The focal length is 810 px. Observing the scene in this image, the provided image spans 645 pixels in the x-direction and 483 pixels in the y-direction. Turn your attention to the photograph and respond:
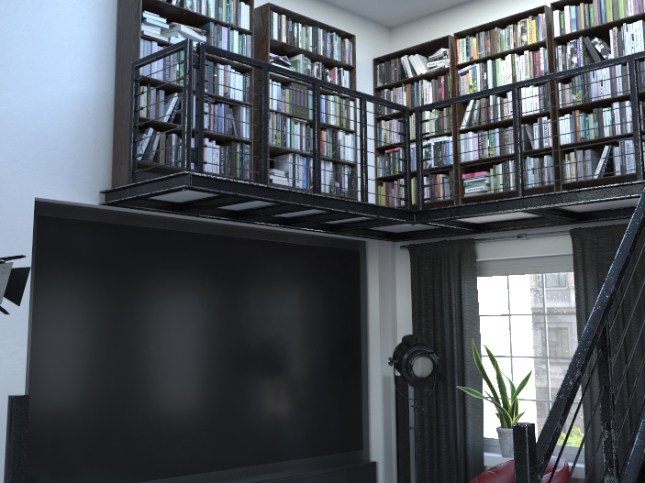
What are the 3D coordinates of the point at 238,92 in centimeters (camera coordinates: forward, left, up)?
(598, 63, 111)

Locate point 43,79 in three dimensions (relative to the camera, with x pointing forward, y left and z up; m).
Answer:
(5.13, 1.81, 1.05)

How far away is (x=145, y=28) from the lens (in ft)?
17.7

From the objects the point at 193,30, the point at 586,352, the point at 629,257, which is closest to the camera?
the point at 586,352

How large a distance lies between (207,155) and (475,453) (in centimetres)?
328

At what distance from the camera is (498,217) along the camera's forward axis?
261 inches

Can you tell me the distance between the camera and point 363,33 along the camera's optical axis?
759cm

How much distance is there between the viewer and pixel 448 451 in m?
6.99

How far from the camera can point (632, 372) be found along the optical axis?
19.7 ft

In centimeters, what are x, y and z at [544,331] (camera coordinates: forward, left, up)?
(672, -178, -72)

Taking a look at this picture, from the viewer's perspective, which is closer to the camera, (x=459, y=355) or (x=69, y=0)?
(x=69, y=0)

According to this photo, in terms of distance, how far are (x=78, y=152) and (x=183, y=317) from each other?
146 cm

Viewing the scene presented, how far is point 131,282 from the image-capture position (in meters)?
5.65

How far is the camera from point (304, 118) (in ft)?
21.2

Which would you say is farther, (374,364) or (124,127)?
(374,364)

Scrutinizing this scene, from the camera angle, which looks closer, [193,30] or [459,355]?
[193,30]

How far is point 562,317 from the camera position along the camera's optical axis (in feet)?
21.8

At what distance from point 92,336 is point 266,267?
5.52ft

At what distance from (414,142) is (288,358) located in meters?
2.21

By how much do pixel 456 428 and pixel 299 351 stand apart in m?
1.46

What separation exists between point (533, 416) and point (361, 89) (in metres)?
3.20

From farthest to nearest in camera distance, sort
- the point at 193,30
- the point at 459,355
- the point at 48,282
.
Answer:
the point at 459,355 → the point at 193,30 → the point at 48,282

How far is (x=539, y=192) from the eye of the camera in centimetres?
662
